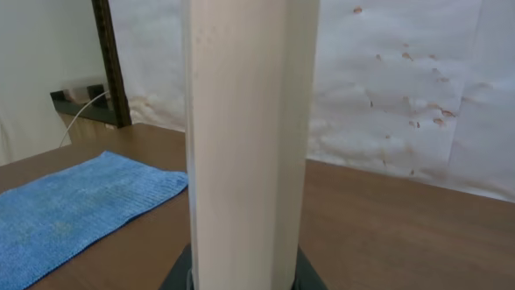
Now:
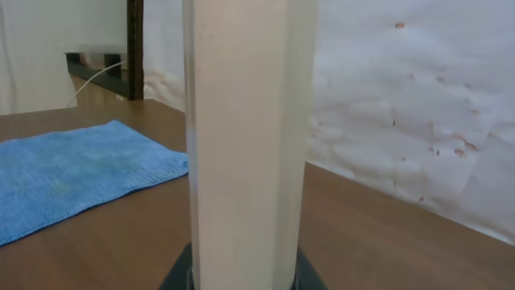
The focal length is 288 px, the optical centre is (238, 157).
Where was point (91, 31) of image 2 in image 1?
[70, 66]
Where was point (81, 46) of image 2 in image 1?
[65, 83]
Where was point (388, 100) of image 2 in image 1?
[361, 83]
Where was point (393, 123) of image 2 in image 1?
[371, 105]
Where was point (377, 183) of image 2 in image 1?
[367, 165]
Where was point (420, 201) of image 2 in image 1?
[411, 175]
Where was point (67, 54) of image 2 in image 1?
[52, 94]
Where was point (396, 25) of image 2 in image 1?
[354, 11]
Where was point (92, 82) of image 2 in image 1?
[80, 117]
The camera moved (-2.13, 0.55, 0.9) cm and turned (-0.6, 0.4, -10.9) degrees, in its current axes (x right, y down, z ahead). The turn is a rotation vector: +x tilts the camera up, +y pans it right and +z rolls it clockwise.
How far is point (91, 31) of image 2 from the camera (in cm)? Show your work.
In image 1: (70, 66)
Lens distortion: small
Without the rotation = (70, 66) rotated by (0.6, -0.4, 10.9) degrees = (87, 32)
Shift in x = 87 - 91 = -4 px, too small to triangulate
Estimated depth ≈ 145.9 cm
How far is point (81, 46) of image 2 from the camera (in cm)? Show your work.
In image 1: (65, 83)
Lens distortion: small
Without the rotation = (65, 83) rotated by (0.6, -0.4, 10.9) degrees = (79, 48)
Shift in x = 79 - 81 = -2 px, too small to triangulate
Estimated depth ≈ 145.7 cm
